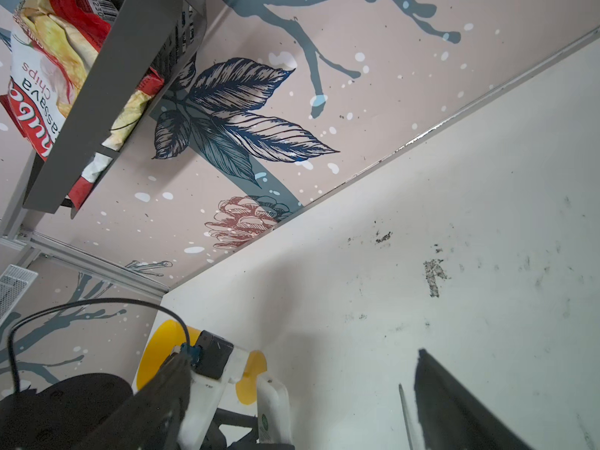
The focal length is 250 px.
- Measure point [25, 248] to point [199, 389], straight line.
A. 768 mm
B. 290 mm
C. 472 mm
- A
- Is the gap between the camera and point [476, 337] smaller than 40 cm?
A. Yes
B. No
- A
